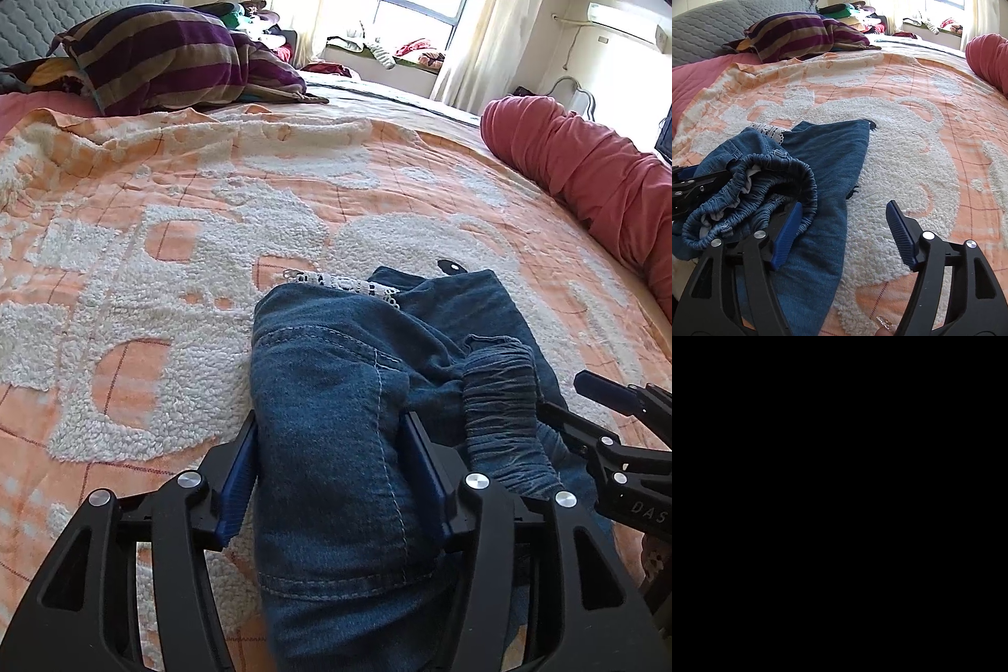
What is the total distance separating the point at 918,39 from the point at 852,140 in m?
2.454

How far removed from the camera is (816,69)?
392 mm

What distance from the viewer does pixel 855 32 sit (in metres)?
0.560

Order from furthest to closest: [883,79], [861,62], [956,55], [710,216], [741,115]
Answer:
[956,55], [861,62], [883,79], [741,115], [710,216]

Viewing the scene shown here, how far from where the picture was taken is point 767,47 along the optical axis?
1.428 feet

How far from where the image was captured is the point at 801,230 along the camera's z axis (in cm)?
11.0

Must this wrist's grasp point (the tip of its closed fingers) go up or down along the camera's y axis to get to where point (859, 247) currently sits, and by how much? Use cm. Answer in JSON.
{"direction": "down", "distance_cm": 3.1}

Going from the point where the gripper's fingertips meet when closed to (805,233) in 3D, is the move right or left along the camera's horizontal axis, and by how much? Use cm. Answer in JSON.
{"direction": "left", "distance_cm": 2.9}

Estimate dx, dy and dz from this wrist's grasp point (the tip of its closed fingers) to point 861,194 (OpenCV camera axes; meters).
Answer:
(0.018, -0.008, 0.024)

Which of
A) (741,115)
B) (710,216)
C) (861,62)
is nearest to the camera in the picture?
(710,216)

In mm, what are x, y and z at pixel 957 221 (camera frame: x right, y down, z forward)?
(117, 55, 121)

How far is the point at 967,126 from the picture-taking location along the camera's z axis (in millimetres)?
211

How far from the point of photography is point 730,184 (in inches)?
4.23

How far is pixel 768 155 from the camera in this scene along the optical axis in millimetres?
118

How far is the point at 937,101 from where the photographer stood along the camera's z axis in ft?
0.869

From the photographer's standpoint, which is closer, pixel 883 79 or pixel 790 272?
pixel 790 272

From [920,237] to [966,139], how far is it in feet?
0.712

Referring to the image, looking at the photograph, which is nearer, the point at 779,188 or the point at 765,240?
the point at 765,240

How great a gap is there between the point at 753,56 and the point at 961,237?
0.803 meters

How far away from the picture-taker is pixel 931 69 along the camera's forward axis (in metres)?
0.387

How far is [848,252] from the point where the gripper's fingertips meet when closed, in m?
0.037

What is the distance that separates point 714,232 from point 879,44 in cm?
106.1

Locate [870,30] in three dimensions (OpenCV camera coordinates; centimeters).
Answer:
(31.9, -148.7, 121.5)

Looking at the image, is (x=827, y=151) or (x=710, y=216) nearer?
(x=710, y=216)

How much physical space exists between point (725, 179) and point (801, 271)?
0.108 m

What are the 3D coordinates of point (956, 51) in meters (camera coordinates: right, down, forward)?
(0.972, -0.969, 0.778)

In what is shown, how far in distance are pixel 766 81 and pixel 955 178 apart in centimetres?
53.4
